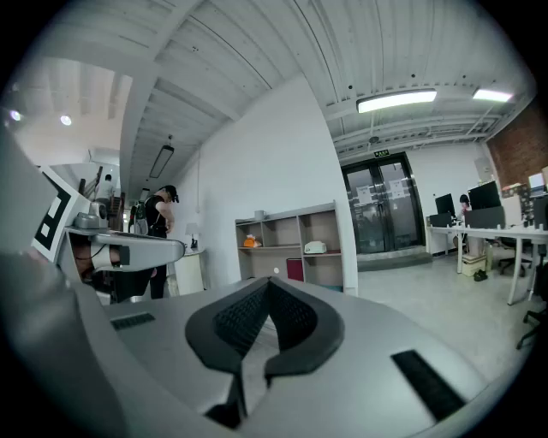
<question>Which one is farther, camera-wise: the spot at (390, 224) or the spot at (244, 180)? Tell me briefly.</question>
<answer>That would be the spot at (390, 224).</answer>
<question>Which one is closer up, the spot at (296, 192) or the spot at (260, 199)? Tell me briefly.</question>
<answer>Going with the spot at (296, 192).</answer>
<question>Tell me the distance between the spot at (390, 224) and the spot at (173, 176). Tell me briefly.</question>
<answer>~5.65 metres</answer>
